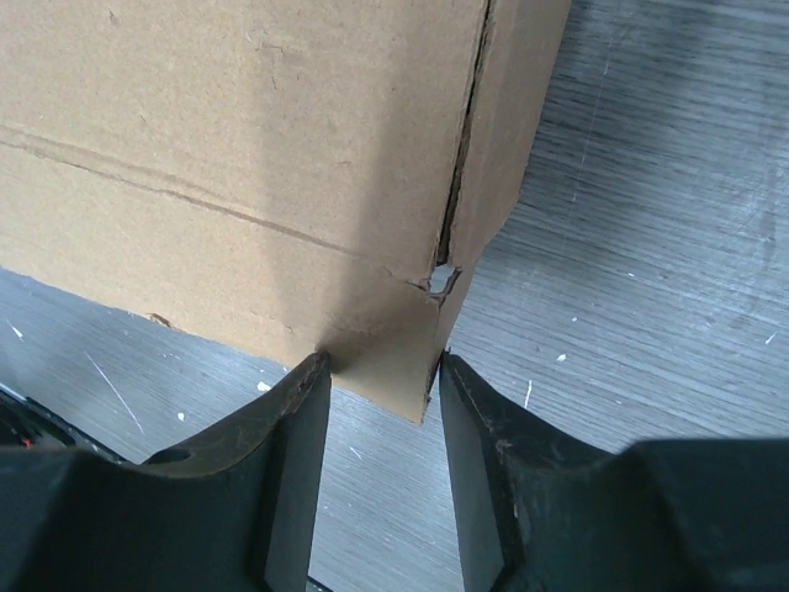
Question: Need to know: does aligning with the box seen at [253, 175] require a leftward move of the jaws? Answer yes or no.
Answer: yes

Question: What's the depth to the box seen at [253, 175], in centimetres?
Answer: approximately 12.0 cm

